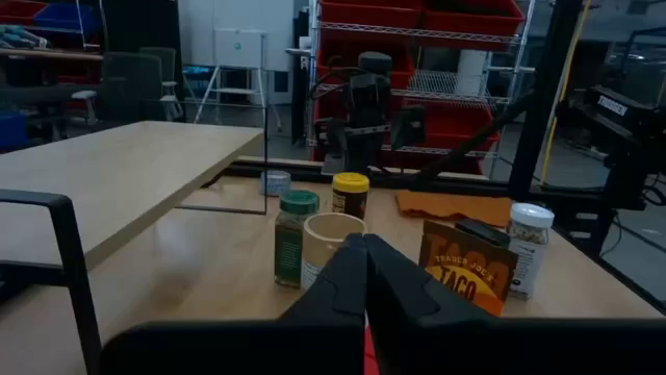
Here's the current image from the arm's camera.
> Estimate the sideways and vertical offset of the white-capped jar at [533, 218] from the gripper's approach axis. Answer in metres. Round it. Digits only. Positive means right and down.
0.21, 0.10
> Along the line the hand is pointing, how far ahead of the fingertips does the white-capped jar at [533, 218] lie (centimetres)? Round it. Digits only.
25
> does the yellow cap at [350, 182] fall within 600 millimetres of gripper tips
yes
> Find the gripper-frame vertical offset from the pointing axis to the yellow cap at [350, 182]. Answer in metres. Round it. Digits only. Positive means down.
0.07
